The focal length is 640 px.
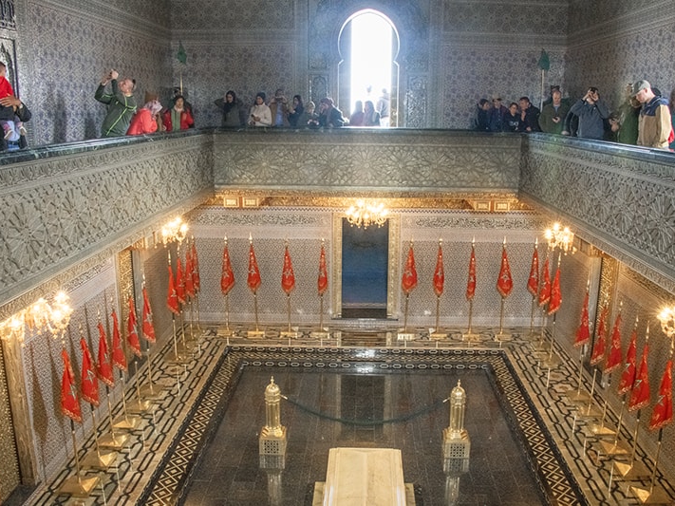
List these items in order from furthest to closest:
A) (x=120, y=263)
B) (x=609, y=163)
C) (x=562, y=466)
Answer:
1. (x=120, y=263)
2. (x=562, y=466)
3. (x=609, y=163)

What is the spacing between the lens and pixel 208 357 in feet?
34.8

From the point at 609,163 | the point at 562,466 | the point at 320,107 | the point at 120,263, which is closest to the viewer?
the point at 609,163

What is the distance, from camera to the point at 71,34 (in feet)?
28.1

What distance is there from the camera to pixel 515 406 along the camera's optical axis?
8.95 m

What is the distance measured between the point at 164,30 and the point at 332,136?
4.78 meters

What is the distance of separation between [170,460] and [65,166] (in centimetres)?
392

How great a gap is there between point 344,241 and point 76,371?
5.54 meters

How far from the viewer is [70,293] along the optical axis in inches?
309

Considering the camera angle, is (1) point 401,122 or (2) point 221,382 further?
(1) point 401,122

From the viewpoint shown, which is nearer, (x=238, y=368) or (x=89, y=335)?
(x=89, y=335)

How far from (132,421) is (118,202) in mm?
3493

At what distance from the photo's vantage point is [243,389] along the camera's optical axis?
9796 millimetres

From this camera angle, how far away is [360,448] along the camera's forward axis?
7187 millimetres

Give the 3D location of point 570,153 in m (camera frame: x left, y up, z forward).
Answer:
(-2.65, 1.14, 7.28)

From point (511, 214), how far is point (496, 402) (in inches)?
154

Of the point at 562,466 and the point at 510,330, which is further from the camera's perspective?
the point at 510,330

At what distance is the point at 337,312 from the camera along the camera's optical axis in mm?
12355

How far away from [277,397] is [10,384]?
2.86 metres

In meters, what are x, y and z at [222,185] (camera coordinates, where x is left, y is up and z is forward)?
(1.75, 1.03, 9.88)

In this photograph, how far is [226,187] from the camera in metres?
9.87

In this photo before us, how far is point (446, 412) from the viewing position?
9.04 m

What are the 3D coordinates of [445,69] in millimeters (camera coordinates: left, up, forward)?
(-2099, 3552, 12437)
